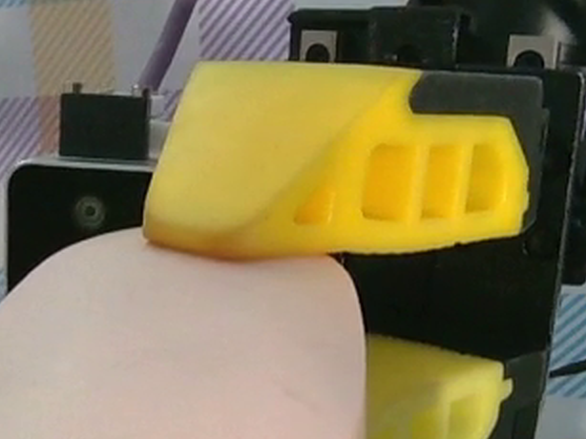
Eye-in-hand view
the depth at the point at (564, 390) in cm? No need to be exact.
64
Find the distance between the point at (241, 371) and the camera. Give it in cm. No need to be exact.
7
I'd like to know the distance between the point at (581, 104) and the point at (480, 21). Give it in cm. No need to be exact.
8
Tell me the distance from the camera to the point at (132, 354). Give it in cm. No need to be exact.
7
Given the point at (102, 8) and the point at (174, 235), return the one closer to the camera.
point at (174, 235)
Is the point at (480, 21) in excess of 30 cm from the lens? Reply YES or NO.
NO.
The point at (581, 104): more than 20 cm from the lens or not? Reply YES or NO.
NO.
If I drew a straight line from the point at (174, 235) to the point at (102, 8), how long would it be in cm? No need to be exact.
65
